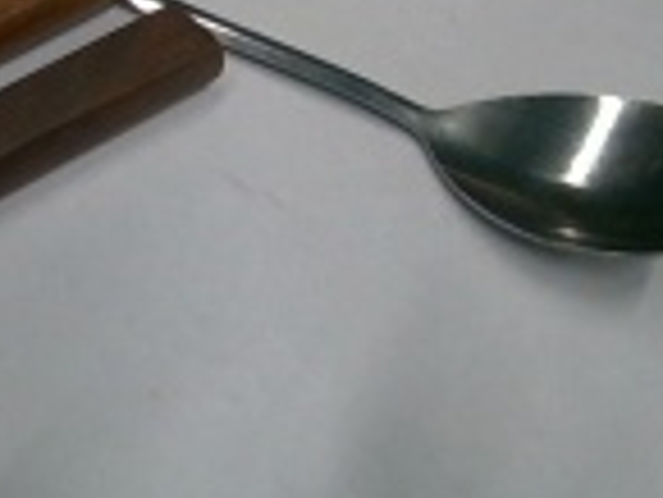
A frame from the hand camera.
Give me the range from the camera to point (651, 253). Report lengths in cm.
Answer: Estimated at 16.6 cm.
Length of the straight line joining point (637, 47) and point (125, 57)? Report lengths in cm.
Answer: roughly 10.9 cm
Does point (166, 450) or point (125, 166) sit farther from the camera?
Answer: Point (125, 166) is the farther one.
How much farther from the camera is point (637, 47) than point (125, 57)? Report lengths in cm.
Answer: The gap is 4.9 cm.
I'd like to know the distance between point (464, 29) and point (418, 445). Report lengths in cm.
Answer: Close to 9.4 cm.
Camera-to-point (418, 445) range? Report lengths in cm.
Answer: Somewhere near 15.0 cm.
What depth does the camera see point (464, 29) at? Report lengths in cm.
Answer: Close to 20.8 cm.
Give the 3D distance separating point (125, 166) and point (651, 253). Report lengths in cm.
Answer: It's about 8.4 cm.
